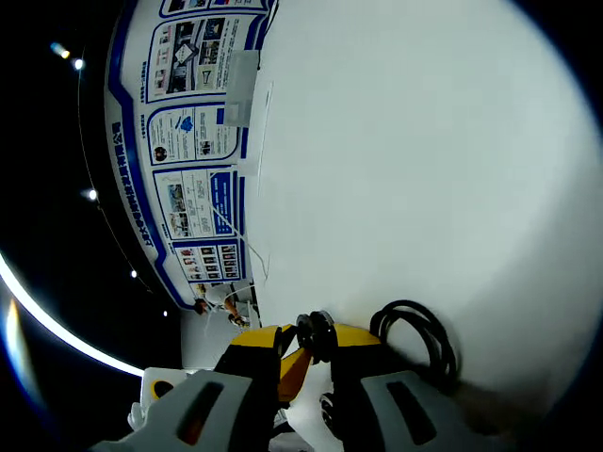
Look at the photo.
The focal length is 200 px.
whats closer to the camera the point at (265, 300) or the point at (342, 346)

the point at (342, 346)

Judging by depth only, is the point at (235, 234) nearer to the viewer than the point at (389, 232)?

no

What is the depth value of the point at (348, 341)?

around 3.4 inches

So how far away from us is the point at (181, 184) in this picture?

around 80.8 inches

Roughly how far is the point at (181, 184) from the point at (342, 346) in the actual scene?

around 101.7 inches

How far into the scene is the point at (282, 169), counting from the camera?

around 9.9 inches

